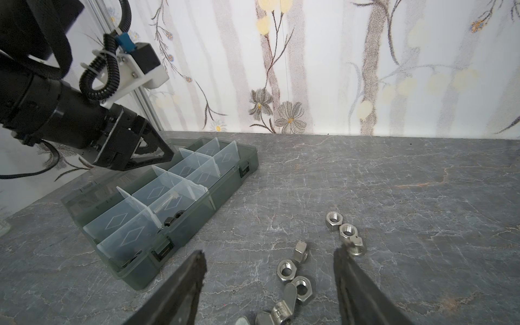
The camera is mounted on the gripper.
Q1. distance gripper fingertips→the dark grey organizer box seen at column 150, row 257?
A1. 235 millimeters

Q2. What's the approach-axis offset to the shiny silver nut seen at column 333, row 218 from the fingertips?
A2. 160 millimeters

Q3. Is the shiny silver nut seen at column 333, row 218 to the gripper's left or to its right?
A3. right

